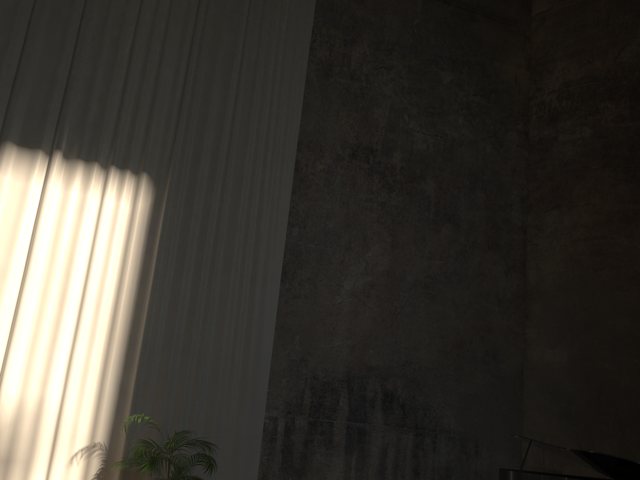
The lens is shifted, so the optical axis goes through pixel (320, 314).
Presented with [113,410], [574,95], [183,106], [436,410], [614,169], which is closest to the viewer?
[113,410]

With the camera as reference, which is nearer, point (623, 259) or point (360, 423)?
point (360, 423)

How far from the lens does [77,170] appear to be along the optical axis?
267 inches

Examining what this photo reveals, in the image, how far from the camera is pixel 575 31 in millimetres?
9145

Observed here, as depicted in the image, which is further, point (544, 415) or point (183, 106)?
point (544, 415)

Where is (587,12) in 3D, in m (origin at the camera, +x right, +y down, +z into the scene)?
(4.45, -5.02, 9.12)

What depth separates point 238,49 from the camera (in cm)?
770

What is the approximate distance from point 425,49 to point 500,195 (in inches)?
105

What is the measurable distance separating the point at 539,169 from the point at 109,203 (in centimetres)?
663

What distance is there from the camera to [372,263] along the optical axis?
794 cm

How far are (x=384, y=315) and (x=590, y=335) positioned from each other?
9.86ft

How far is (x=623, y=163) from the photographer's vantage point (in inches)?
328

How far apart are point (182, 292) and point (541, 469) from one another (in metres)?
4.56

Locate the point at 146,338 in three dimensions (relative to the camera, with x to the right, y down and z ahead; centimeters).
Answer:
(-208, 29, 660)

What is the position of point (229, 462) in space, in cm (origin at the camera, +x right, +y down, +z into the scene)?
(-111, 181, 671)

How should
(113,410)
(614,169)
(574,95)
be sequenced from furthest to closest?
(574,95)
(614,169)
(113,410)

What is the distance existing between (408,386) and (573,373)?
2410mm

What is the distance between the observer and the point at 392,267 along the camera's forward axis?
26.3ft

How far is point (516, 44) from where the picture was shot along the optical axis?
31.3 feet

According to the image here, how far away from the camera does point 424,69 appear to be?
8.85m

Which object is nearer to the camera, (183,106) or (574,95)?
(183,106)

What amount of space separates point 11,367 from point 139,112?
3.52 m

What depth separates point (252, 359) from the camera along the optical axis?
6978 millimetres
